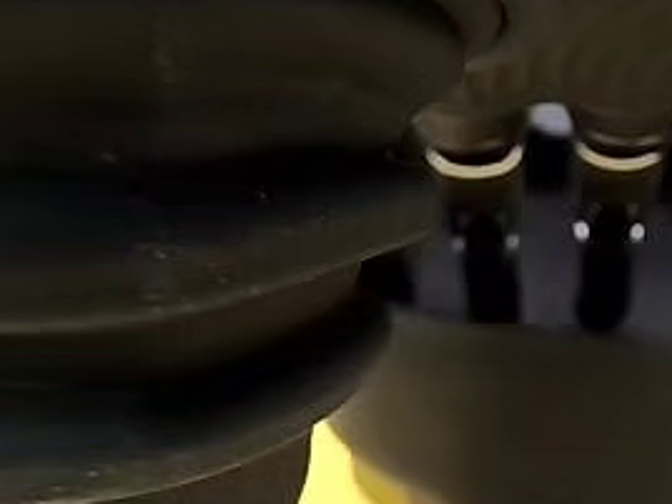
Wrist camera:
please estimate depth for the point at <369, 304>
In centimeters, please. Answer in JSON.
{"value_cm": 6.7}
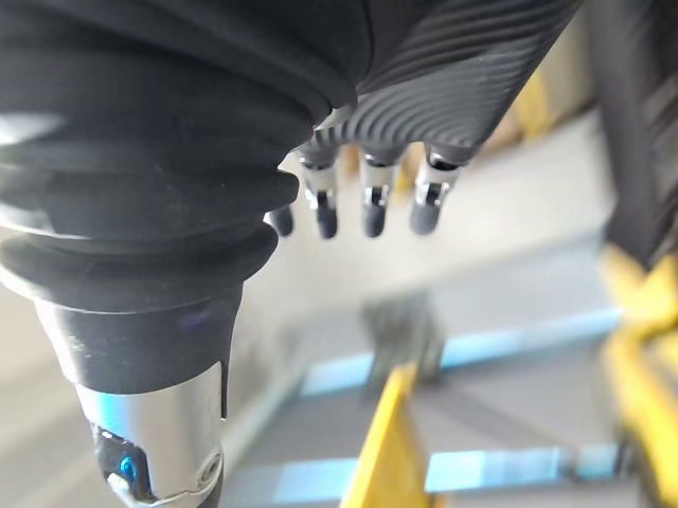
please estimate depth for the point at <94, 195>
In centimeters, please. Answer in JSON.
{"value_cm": 4.6}
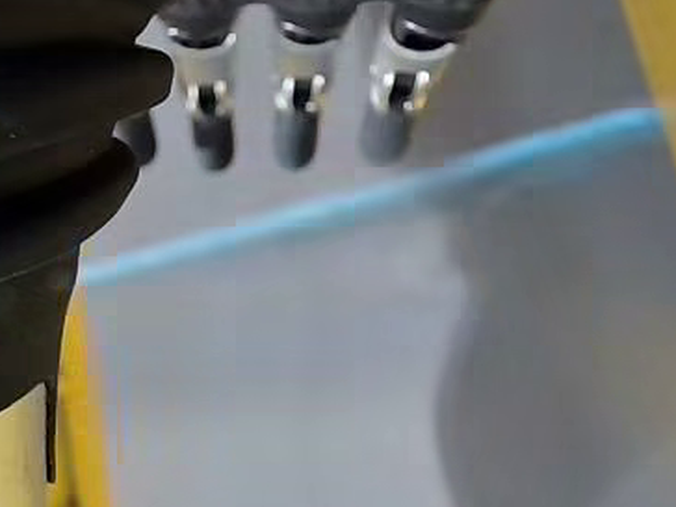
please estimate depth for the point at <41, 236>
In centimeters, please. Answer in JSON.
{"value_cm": 5.9}
